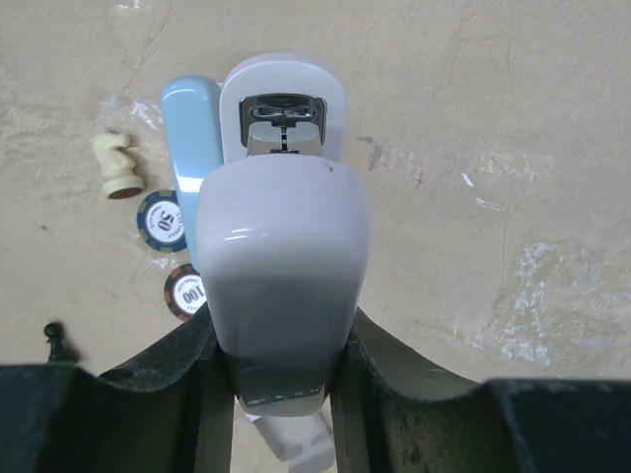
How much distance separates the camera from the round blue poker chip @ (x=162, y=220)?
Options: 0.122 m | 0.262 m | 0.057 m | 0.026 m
0.262 m
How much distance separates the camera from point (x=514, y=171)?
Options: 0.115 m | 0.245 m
0.245 m
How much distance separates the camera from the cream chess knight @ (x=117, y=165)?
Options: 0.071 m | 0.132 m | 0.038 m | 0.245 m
0.245 m
